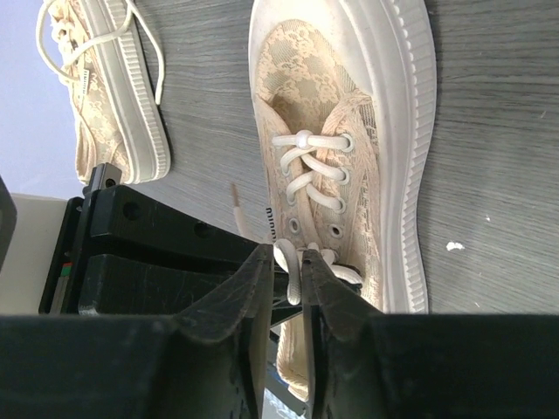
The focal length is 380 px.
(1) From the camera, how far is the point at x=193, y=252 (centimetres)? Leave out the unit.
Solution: 16.5
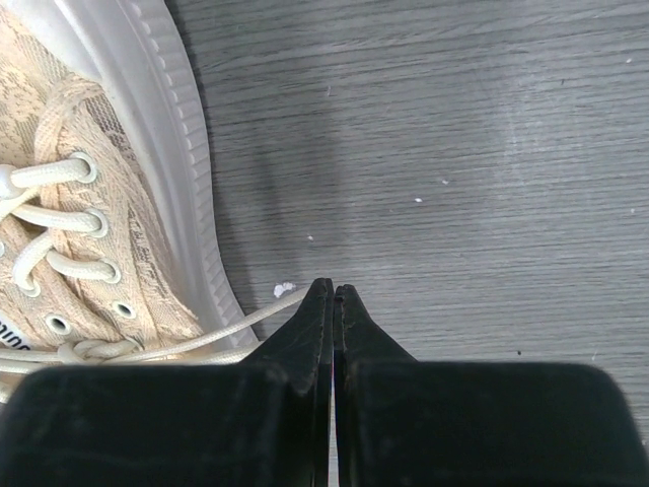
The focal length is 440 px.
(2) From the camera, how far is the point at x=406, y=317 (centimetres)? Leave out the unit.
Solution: 18.8
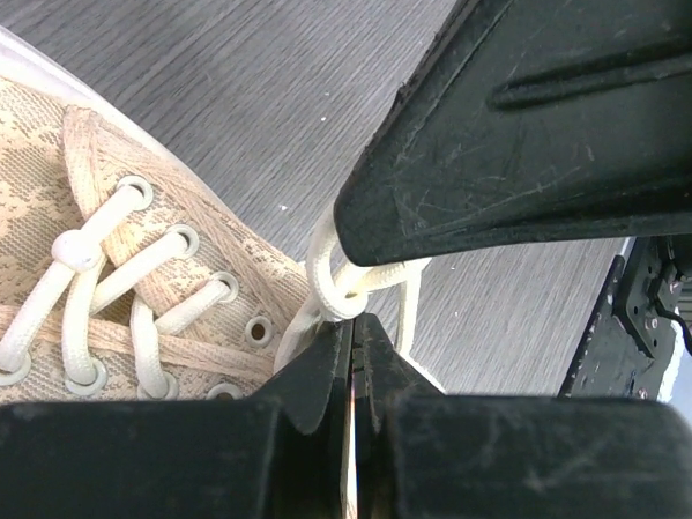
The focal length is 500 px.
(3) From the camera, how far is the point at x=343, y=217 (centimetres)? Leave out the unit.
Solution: 8.6
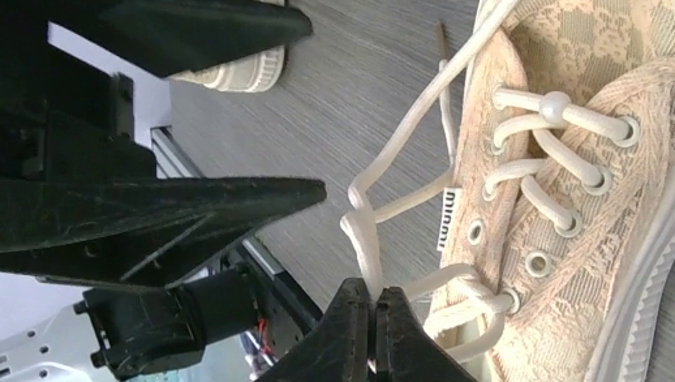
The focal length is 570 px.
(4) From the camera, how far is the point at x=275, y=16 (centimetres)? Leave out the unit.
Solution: 21.4
